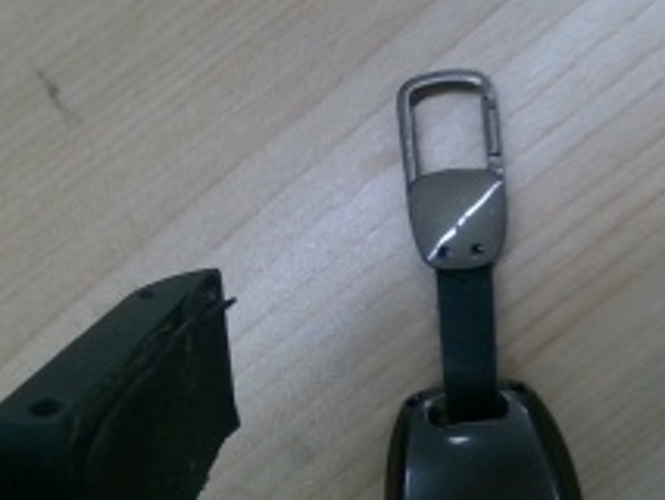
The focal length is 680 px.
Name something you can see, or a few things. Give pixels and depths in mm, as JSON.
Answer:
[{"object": "metal clip", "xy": [451, 167], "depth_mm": 148}]

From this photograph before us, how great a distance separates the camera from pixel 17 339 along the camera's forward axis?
17.1 cm

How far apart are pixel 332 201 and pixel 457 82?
0.04 metres

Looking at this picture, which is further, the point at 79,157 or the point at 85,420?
the point at 79,157

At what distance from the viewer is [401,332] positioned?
151mm

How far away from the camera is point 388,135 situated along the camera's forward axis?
5.96 inches

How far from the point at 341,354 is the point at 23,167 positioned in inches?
3.41

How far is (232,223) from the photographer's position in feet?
0.52

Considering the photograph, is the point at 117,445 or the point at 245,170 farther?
the point at 245,170

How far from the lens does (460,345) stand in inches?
5.49

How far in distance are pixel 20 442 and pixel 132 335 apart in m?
0.02

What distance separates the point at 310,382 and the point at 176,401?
2.85 inches

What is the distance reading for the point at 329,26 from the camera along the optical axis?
0.506ft

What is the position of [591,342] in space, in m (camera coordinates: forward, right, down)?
(0.141, 0.056, 0.020)

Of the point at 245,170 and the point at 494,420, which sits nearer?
the point at 494,420

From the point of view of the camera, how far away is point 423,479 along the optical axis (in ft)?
0.42

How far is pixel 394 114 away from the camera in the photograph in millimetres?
151

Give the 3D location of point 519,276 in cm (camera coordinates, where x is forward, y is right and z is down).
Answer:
(14.5, 4.1, 0.6)
